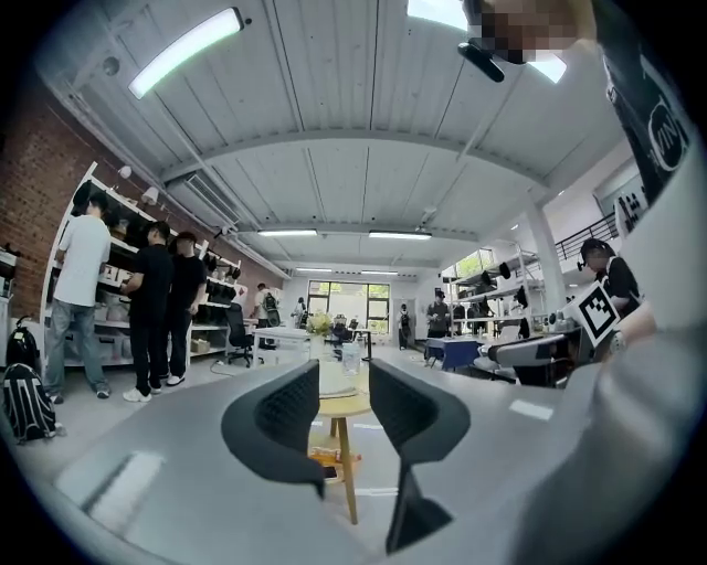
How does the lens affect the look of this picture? Wide fisheye distortion with dark corners
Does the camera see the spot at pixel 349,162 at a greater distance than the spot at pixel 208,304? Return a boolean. False
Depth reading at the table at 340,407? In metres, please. 0.45
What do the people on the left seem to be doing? They are standing together by the shelves, seemingly looking at or sorting the things there.
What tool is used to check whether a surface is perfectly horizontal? A spirit level
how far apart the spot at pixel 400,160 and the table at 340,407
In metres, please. 2.54
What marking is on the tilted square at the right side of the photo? It has a blocky black and white pattern, like a printed marker code.
